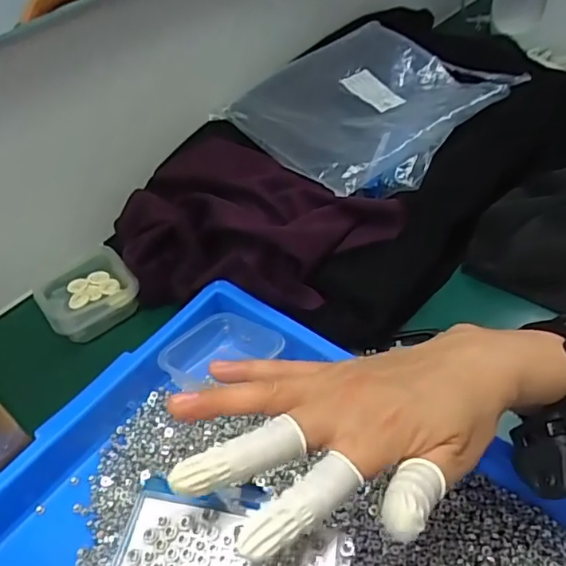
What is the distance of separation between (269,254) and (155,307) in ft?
0.442

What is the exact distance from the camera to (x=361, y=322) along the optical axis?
1.565 ft

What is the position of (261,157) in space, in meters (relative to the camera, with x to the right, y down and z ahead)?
(-0.022, -0.125, 0.561)

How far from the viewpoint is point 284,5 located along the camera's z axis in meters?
0.740

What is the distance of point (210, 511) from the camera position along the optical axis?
9.81 inches

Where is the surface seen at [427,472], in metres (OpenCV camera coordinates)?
(0.060, 0.078, 0.234)

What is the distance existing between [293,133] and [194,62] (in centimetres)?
47.4

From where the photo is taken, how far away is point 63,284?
548 mm

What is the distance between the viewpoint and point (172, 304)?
53.0 centimetres

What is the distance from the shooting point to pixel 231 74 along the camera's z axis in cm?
98.3

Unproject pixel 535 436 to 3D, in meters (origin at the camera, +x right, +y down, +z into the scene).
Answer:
(0.143, 0.087, 0.322)

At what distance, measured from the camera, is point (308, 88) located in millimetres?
616

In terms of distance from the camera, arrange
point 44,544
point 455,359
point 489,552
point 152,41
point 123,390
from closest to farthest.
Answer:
point 455,359
point 489,552
point 44,544
point 123,390
point 152,41

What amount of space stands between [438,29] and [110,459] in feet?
2.543

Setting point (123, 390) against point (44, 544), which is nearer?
point (44, 544)

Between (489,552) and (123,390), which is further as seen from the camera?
(123,390)

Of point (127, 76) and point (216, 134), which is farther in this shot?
point (127, 76)

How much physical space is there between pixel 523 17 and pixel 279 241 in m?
0.652

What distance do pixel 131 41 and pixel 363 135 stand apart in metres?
0.544

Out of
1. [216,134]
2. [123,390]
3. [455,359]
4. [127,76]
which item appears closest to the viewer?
[455,359]

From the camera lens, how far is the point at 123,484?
41.0 centimetres

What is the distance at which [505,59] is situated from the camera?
0.720 meters

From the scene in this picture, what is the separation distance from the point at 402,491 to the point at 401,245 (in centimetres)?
29.2
